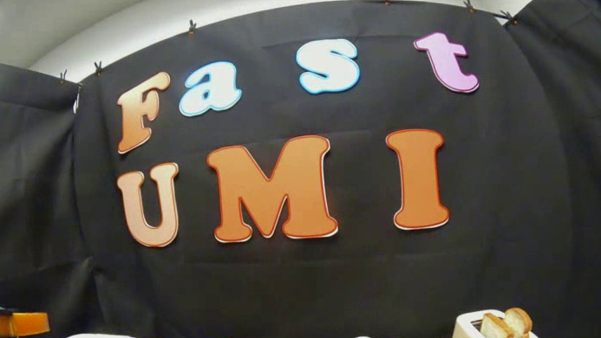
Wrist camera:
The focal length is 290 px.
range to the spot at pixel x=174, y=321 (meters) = 0.762
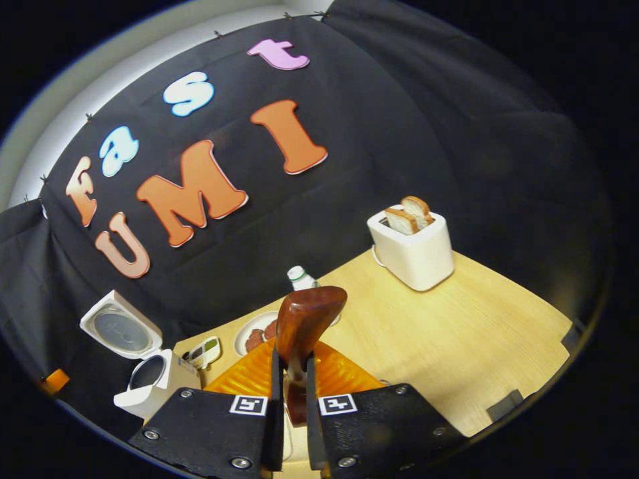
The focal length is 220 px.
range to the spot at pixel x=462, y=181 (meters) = 0.691
